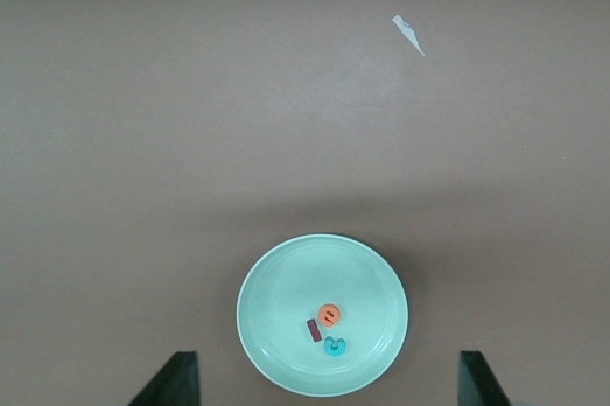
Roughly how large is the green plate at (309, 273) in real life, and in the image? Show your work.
True size ≈ 19.7 cm
Edges: (237, 315), (407, 315)
Size in the image = 407 - 237 = 170 px
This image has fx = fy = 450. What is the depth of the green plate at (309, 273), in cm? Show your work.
Distance = focal length × true size / size in the image = 450 × 19.7 / 170 = 52.1 cm
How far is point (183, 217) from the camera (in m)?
0.529
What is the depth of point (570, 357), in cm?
55.9
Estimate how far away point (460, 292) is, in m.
0.547
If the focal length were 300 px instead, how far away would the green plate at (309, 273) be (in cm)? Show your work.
Distance = focal length × true size / size in the image = 300 × 19.7 / 170 = 34.8 cm
